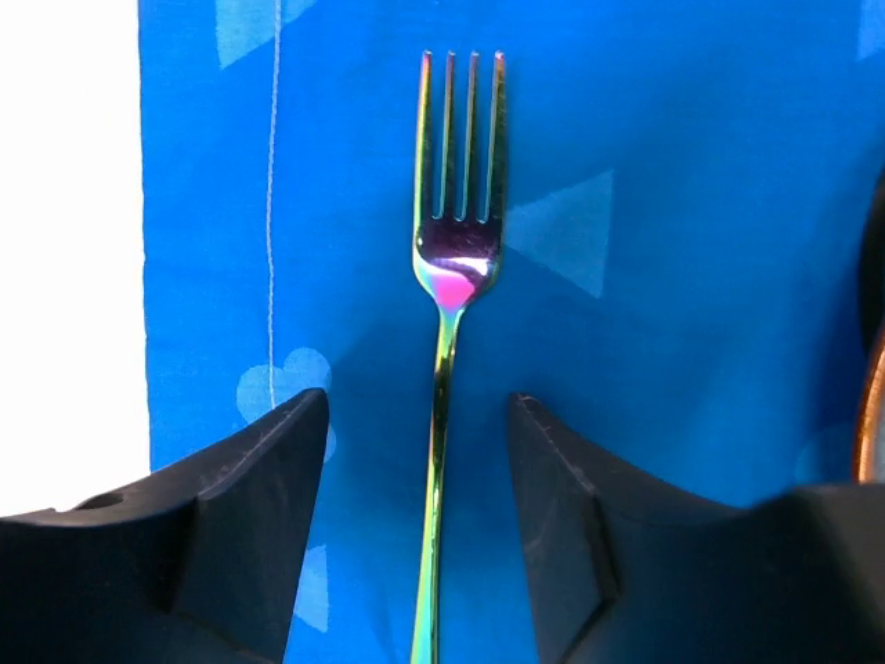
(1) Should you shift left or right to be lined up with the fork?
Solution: Right
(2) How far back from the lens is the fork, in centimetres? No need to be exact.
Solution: 14 cm
